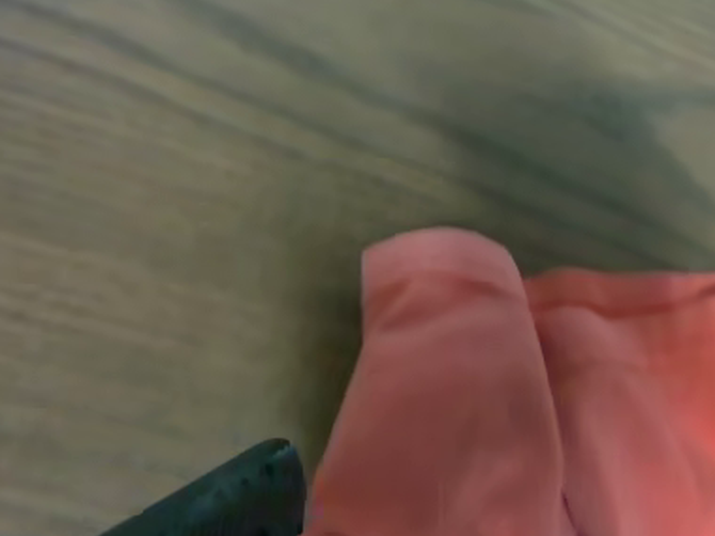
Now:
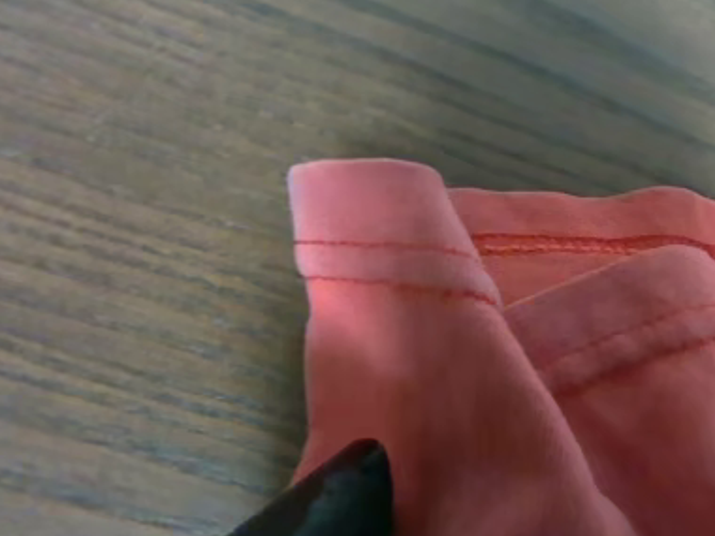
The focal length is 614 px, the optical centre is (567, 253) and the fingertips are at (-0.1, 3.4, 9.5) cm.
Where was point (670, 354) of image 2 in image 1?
[563, 382]
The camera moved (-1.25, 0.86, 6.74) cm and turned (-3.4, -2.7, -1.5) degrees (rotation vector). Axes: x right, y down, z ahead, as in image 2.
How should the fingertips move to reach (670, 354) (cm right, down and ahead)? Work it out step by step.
Match in image 1: (563, 382)
Lens distortion: small
With the camera's turn undone = (563, 382) rotated by (3.4, 2.7, 1.5) degrees = (589, 345)
Parallax in x = 589 - 670 = -81 px
Pixels from centre = 589 - 567 = 22 px
Depth = (focal length * move right - pixels from centre * move ahead) / parallax = (614 * (-1.25) - 22 * 6.74) / (-81) = (-767.5 - 148.28) / (-81) = -915.78 / (-81) = 11.3 cm
Right of the camera = (x - centre x) * depth / focal length = (670 - 567) * 11.3 / 614 = 1.9 cm
Down from the camera = (y - centre y) * depth / focal length = (354 - 253) * 11.3 / 614 = 1.9 cm
From the fingertips = (right, down, depth) - fingertips = (1.9, 1.9, 11.3) - (-0.1, 3.4, 9.5) = (2.0, -1.5, 1.8) cm
If I closed now, would that point be between the fingertips? no
